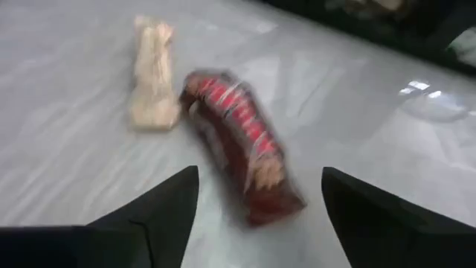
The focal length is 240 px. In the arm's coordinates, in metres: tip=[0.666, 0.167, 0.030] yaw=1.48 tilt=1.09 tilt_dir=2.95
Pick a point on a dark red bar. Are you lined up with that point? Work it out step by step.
Dark red bar: pixel (242, 156)
Going straight down, the gripper lands at: (260, 176)
Error right in the picture ≈ -0.010 m
Error up in the picture ≈ 0.005 m
Picture right, in the arm's axes = (cos(yaw), sin(yaw)) = (cos(1.48), sin(1.48)) = (0.091, 0.996)
Picture up, in the arm's axes = (-sin(yaw), cos(yaw)) = (-0.996, 0.091)
Move = error right × picture right + error up × picture up = -0.010 × (0.091, 0.996) + 0.005 × (-0.996, 0.091) = (-0.006, -0.010) m
Target = tip + move = (0.666, 0.167) + (-0.006, -0.010) = (0.660, 0.157) m
Distance to move = √((-0.006)² + (-0.010)²) = 0.012 m
Lined up (within 0.02 m)? 0.012 < 0.02, so yes
